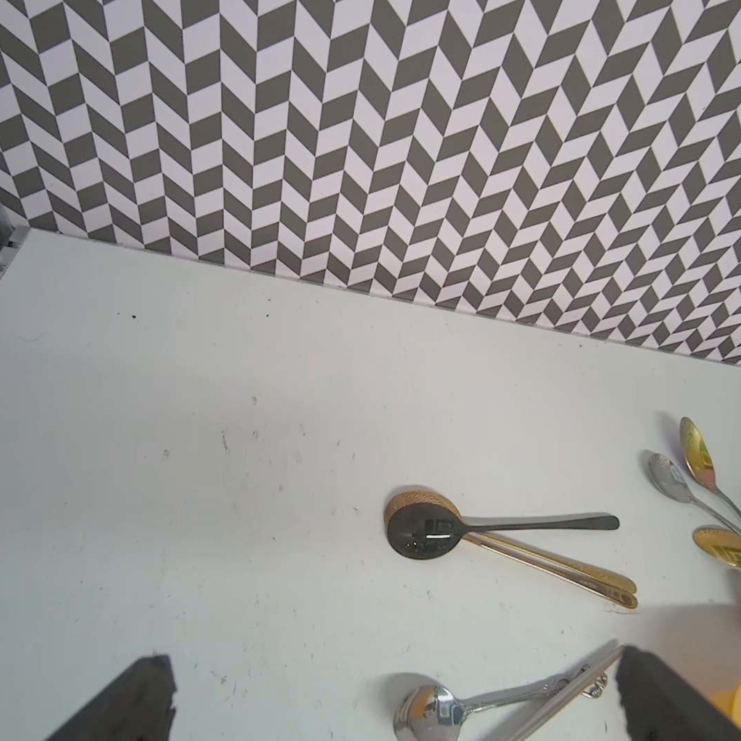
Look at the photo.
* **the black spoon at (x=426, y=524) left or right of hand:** right
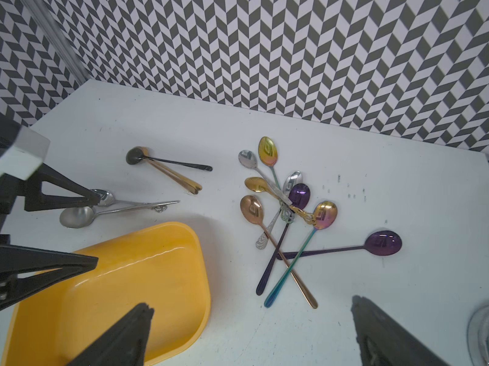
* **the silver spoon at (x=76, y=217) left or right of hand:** left
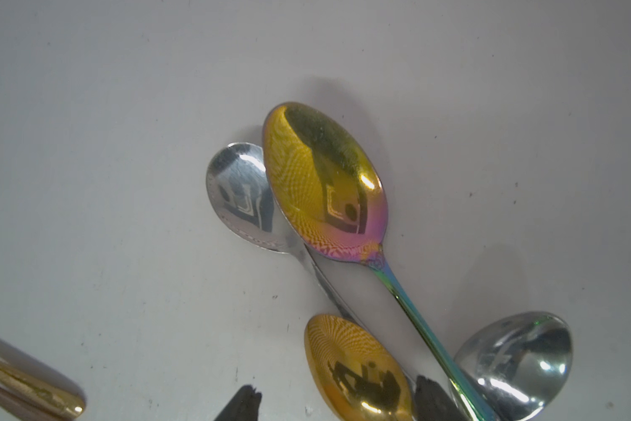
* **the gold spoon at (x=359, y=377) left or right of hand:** right
